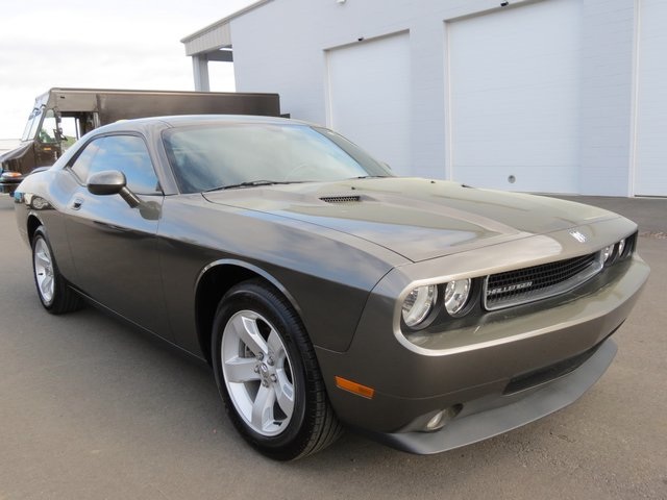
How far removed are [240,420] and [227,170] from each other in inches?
53.5

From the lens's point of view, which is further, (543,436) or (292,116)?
(292,116)

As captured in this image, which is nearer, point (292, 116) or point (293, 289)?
point (293, 289)

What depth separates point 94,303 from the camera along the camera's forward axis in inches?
160

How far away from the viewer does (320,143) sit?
3.94 metres

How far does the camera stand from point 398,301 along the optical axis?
191 centimetres

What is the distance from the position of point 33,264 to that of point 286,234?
377cm

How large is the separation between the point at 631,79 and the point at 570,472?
9.94 metres

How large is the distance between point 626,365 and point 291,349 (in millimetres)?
2230

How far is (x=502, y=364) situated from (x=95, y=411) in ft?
7.05

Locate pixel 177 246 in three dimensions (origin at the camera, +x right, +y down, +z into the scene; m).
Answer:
(-0.76, -0.02, 2.88)

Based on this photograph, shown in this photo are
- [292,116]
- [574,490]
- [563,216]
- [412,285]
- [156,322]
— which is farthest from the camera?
[292,116]

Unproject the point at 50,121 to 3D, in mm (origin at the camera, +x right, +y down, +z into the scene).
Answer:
(-6471, -2944, 13555)

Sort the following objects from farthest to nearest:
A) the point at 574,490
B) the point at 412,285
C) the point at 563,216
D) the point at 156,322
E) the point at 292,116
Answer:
the point at 292,116 > the point at 156,322 > the point at 563,216 > the point at 574,490 > the point at 412,285

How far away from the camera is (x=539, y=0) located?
1162 centimetres

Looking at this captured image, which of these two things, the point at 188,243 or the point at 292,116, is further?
the point at 292,116

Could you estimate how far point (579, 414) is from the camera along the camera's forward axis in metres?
2.88

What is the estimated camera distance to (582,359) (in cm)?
252

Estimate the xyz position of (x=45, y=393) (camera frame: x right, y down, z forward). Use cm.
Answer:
(-163, 81, 336)

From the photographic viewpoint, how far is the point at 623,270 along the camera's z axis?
2.83 metres

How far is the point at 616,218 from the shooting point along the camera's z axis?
2.94 metres

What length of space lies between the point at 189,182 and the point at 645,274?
2.34m

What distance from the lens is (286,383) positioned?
246 cm
